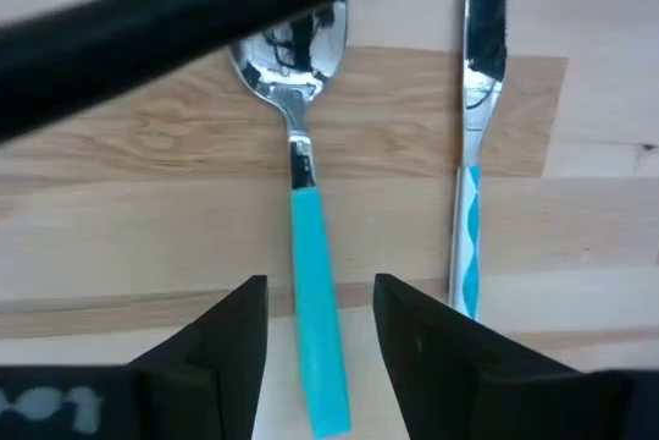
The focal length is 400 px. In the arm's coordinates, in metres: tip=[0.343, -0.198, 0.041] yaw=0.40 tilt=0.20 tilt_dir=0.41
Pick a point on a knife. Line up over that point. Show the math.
Knife: at (474, 183)
Where the gripper would land: (290, 230)
Error right in the picture: about 0.076 m
Error up in the picture: about 0.016 m
Picture right, in the arm's axes = (cos(yaw), sin(yaw)) = (cos(0.40), sin(0.40)) = (0.921, 0.389)
Picture up, in the arm's axes = (-sin(yaw), cos(yaw)) = (-0.389, 0.921)
Move = error right * picture right + error up * picture up = 0.076 * (0.921, 0.389) + 0.016 * (-0.389, 0.921) = (0.064, 0.044) m
Goal = tip + move = (0.343, -0.198) + (0.064, 0.044) = (0.407, -0.154) m
Length of the move = sqrt(0.064^2 + 0.044^2) = 0.078 m
Lined up already (within 0.02 m)? 0.078 >= 0.02, so no
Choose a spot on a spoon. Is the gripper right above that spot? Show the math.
Spoon: at (305, 209)
Where the gripper would land: (290, 230)
Error right in the picture: about 0.006 m
Error up in the picture: about 0.009 m
Picture right, in the arm's axes = (cos(yaw), sin(yaw)) = (cos(0.40), sin(0.40)) = (0.921, 0.389)
Picture up, in the arm's axes = (-sin(yaw), cos(yaw)) = (-0.389, 0.921)
Move = error right * picture right + error up * picture up = 0.006 * (0.921, 0.389) + 0.009 * (-0.389, 0.921) = (0.002, 0.011) m
Goal = tip + move = (0.343, -0.198) + (0.002, 0.011) = (0.345, -0.187) m
Length of the move = sqrt(0.002^2 + 0.011^2) = 0.011 m
Lined up (within 0.02 m)? 0.011 < 0.02, so yes
